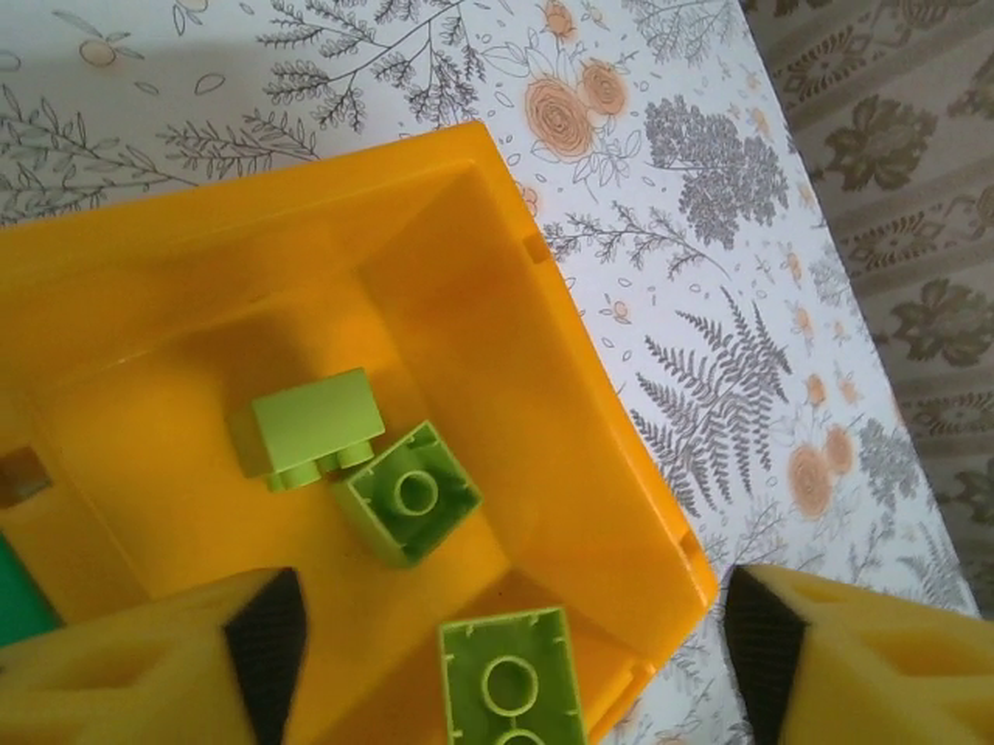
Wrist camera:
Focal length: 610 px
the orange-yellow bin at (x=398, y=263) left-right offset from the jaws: Left by 0.03 metres
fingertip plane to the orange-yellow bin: 0.11 metres
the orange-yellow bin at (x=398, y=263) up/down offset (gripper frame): Up by 0.02 metres
